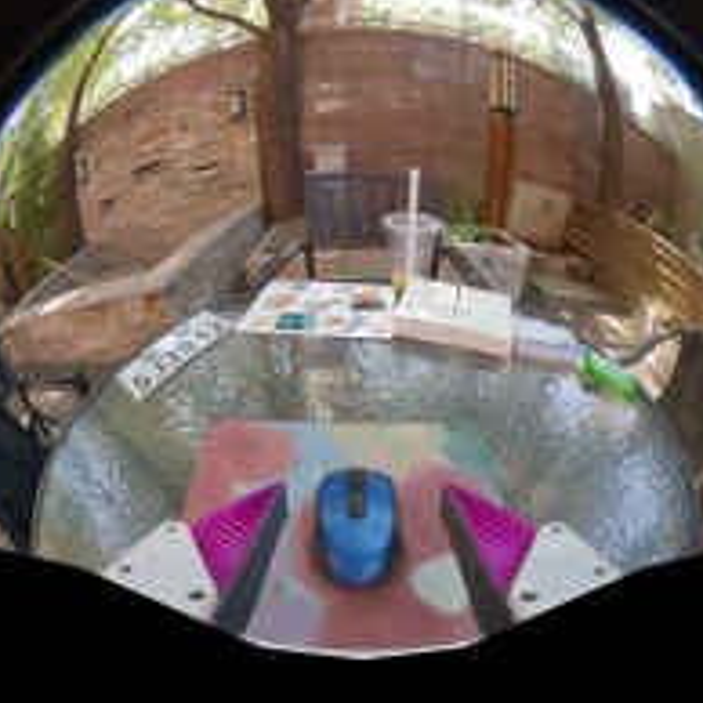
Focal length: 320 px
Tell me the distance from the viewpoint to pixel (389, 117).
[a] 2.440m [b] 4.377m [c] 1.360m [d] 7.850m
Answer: [a] 2.440m
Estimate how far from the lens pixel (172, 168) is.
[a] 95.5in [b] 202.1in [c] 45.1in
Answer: [a] 95.5in
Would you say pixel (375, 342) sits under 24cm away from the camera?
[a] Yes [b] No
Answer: [b] No
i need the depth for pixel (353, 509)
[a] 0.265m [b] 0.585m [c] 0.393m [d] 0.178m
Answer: [d] 0.178m
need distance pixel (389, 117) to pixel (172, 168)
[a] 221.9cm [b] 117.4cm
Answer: [a] 221.9cm
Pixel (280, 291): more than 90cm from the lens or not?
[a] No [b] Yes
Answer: [a] No
